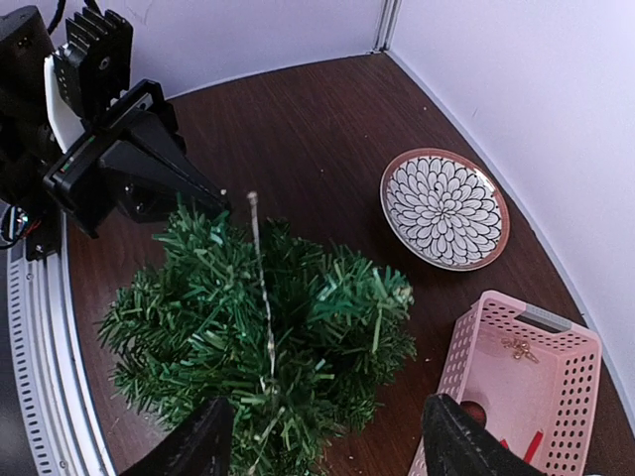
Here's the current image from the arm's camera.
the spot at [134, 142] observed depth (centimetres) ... 17.1
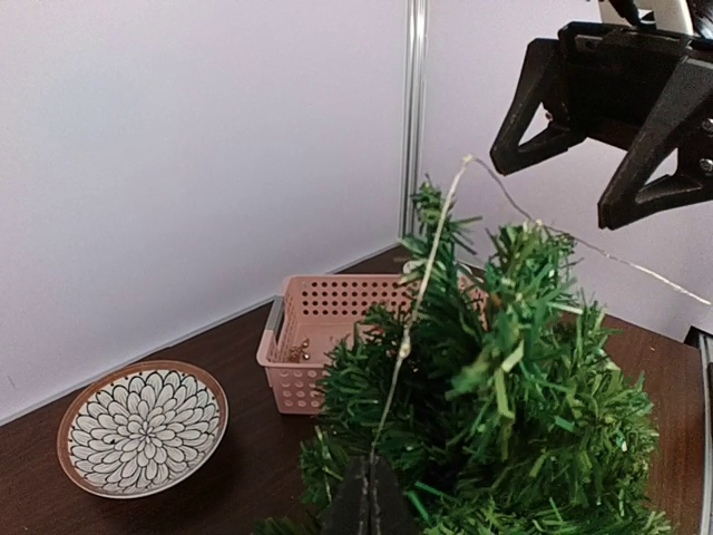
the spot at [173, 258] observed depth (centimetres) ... 51.4
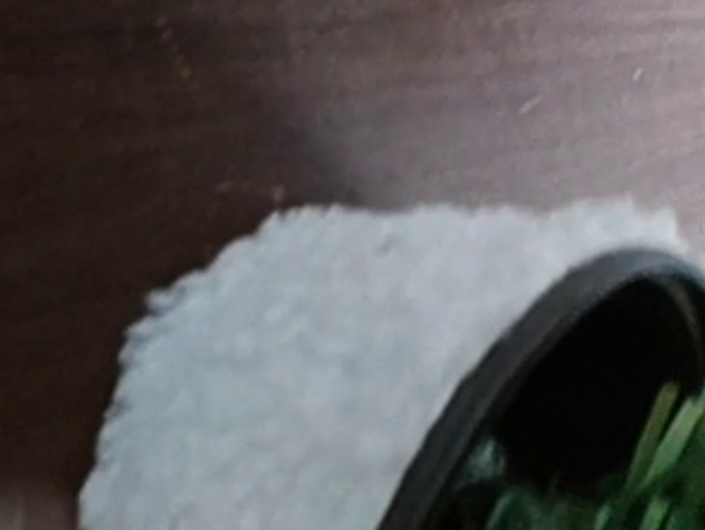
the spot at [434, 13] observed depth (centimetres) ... 16.1
